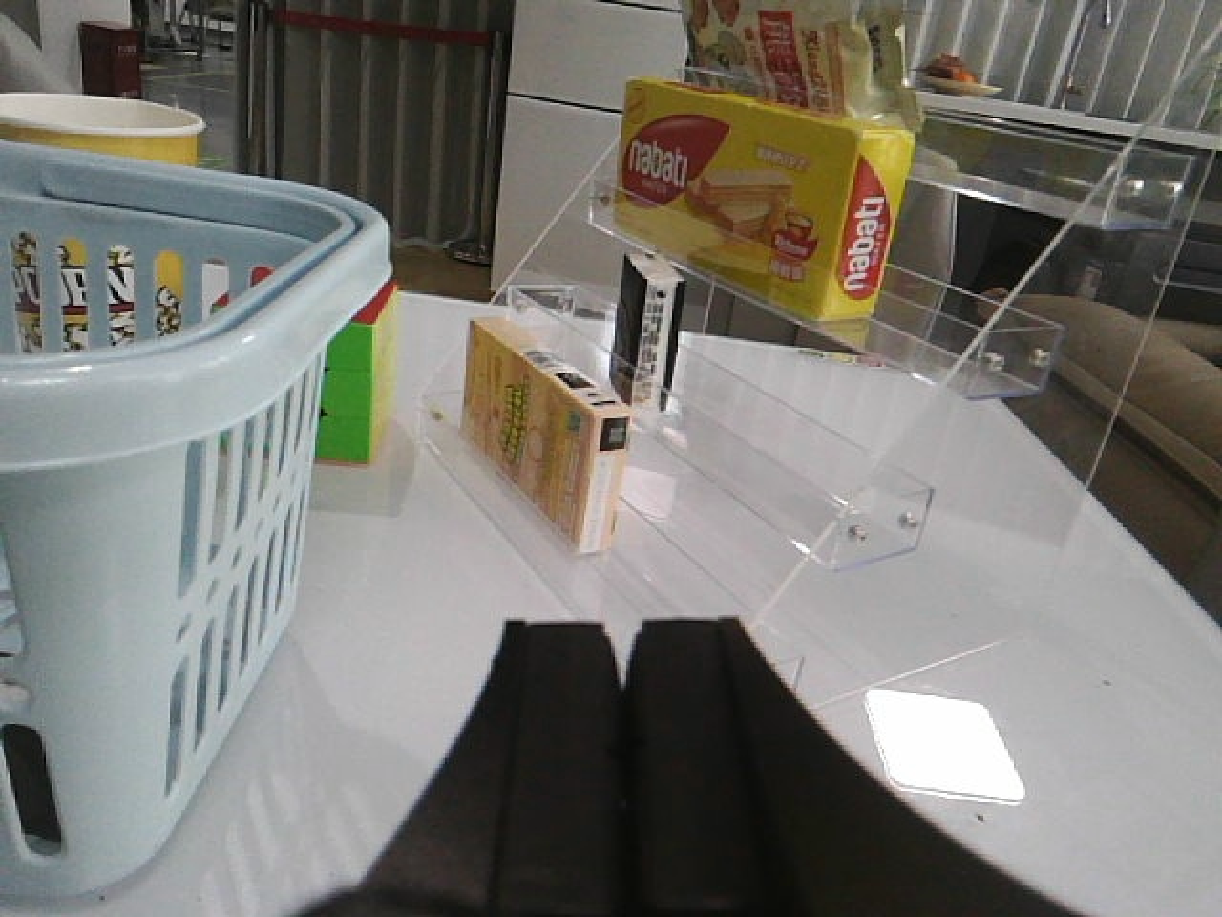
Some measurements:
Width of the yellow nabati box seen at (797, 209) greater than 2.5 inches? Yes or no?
Yes.
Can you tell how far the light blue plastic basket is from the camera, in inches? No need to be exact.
9 inches.
